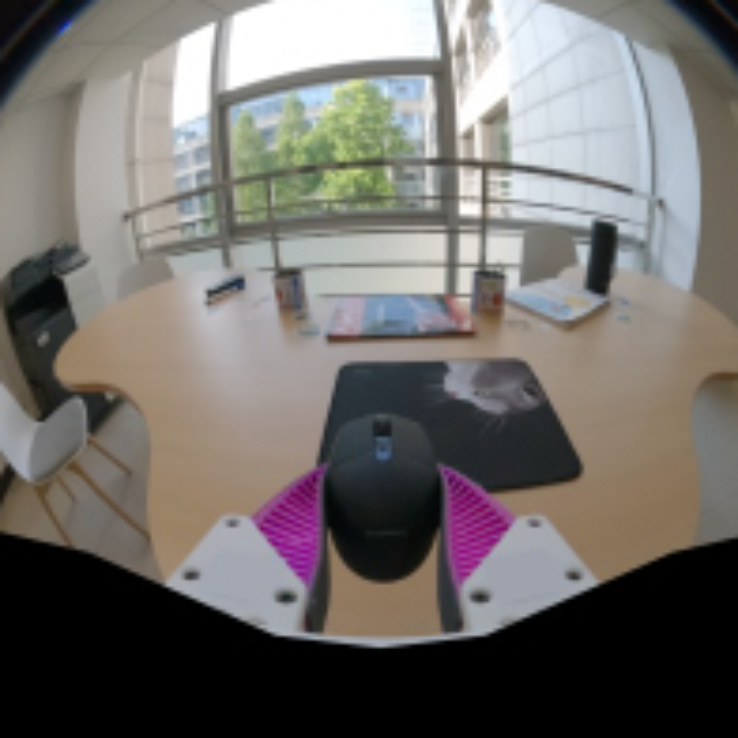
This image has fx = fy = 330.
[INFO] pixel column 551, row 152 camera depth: 8.3 ft
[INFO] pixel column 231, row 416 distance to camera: 1.4 ft
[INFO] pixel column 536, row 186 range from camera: 5.7 ft
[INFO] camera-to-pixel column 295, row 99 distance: 5.0 ft
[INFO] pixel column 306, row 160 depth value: 5.7 ft
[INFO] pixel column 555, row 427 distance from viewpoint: 1.2 ft
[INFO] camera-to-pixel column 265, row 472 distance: 1.1 ft
